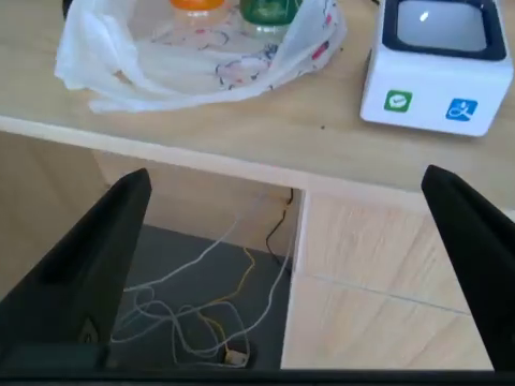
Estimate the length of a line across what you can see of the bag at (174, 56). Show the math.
Actual span ≈ 24.4 cm
Edge pixels: (57, 56), (330, 56)
Span in pixels = 330 - 57 = 273 px
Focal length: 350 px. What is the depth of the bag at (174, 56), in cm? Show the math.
Distance from the camera = focal length · actual span / span in pixels = 350 · 24.4 / 273 = 31.3 cm
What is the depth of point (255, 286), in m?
1.201
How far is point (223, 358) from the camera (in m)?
1.077
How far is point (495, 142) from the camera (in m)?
0.281
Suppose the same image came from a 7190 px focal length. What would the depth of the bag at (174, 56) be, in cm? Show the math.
Distance from the camera = focal length · actual span / span in pixels = 7190 · 24.4 / 273 = 642.6 cm
